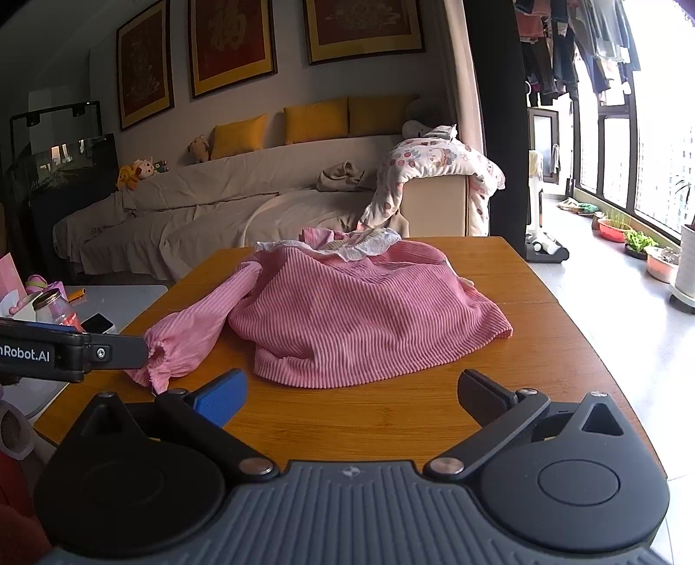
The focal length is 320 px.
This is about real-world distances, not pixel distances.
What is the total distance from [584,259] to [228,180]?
2348 mm

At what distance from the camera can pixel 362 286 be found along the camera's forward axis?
31.2 centimetres

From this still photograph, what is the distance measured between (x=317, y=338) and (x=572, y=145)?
13.721 feet

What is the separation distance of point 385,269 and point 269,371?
180 mm

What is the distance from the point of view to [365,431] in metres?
0.23

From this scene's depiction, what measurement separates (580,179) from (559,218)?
1.08 metres

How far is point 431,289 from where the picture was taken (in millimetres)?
324

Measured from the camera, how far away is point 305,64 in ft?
5.25

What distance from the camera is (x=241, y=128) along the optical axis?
1799 millimetres

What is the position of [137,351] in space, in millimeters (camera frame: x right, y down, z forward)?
(-121, 32, 151)

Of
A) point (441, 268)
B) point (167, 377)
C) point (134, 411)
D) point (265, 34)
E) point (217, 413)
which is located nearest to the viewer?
point (134, 411)

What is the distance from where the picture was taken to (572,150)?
2937 millimetres

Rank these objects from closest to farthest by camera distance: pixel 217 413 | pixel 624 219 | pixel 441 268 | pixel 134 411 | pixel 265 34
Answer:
1. pixel 134 411
2. pixel 217 413
3. pixel 441 268
4. pixel 265 34
5. pixel 624 219

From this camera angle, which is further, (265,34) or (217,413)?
(265,34)

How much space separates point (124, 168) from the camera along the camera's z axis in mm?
2062

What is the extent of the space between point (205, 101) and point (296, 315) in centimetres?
227.0

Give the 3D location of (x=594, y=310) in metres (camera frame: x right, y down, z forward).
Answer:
(1.153, 0.074, 1.226)

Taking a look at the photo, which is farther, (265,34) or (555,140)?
(555,140)

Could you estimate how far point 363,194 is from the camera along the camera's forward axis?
136.7 cm

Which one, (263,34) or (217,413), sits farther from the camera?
(263,34)

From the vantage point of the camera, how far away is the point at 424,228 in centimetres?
106.6

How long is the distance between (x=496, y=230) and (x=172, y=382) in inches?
61.05

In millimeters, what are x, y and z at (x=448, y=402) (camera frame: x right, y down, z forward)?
(77, 86, 242)
